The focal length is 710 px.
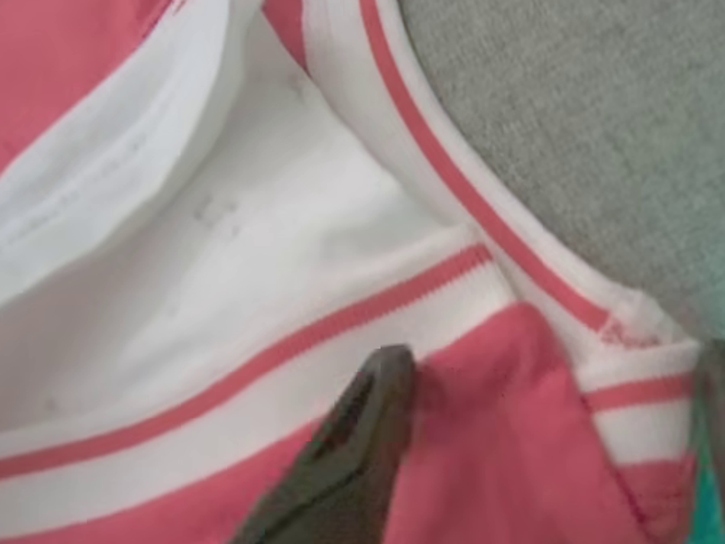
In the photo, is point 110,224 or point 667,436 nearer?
point 667,436

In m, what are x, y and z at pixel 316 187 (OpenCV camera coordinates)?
(-0.007, -0.015, 0.128)

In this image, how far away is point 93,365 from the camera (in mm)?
138

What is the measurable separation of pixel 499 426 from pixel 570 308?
0.020 metres

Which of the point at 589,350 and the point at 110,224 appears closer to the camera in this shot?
the point at 589,350

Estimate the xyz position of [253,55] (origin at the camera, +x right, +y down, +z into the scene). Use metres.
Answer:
(-0.019, -0.040, 0.141)

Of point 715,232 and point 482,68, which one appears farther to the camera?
point 482,68

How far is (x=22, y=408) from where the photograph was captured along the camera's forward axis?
0.142 m

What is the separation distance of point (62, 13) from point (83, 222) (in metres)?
0.086

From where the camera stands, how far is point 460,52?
134 millimetres

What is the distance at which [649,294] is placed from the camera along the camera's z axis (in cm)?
9.8

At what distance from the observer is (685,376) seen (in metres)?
0.091

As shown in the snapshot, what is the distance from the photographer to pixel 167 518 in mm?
123

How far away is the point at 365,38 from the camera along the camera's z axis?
146 mm

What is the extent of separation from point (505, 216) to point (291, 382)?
42mm

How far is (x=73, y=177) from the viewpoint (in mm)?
142

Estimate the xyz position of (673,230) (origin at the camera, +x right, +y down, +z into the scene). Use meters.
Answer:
(0.045, -0.006, 0.099)

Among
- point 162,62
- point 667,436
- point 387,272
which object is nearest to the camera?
point 667,436

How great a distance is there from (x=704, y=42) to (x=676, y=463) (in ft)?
0.222

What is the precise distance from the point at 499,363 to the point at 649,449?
24mm

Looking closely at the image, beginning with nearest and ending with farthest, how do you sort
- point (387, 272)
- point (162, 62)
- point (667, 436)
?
point (667, 436) < point (387, 272) < point (162, 62)

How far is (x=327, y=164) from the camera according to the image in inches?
5.12

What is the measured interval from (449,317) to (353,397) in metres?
0.020
